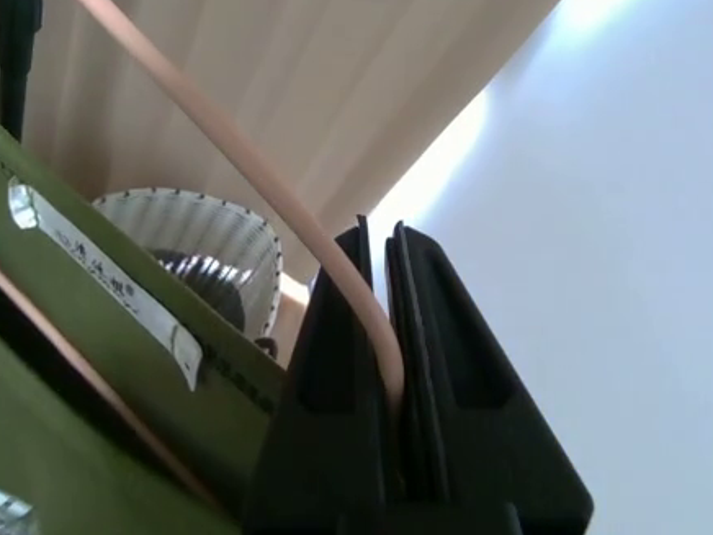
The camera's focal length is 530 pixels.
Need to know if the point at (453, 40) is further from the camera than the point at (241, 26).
Yes.

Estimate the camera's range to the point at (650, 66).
Roughly 78.4 centimeters.

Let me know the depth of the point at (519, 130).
Roughly 93.4 centimeters.

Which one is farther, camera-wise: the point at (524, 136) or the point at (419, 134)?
The point at (419, 134).

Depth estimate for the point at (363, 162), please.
Roughly 110.2 centimeters.

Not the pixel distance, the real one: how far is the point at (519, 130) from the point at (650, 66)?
Roughly 21.6 centimeters.

